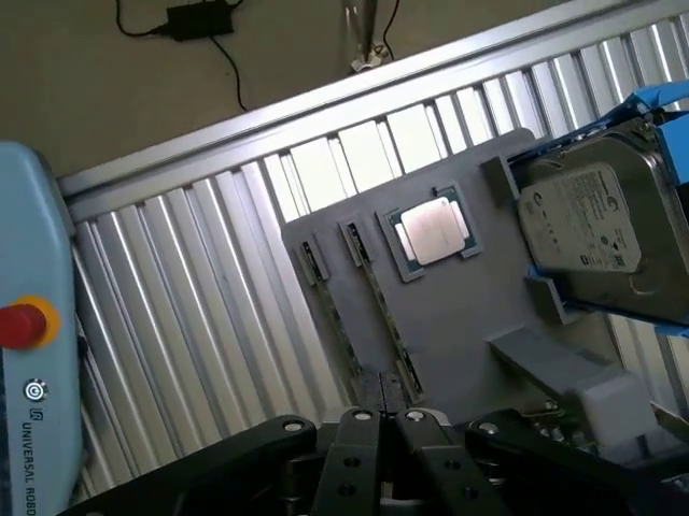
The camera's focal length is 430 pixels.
The distance from the camera to point (638, 445) is 0.34 m.
The distance from the camera to point (566, 98) is 0.33 m.
The distance from the camera to point (567, 455) is 0.09 m.
The distance from the camera to point (245, 366) is 0.34 m.
The distance from the camera to point (425, 316) is 0.32 m.
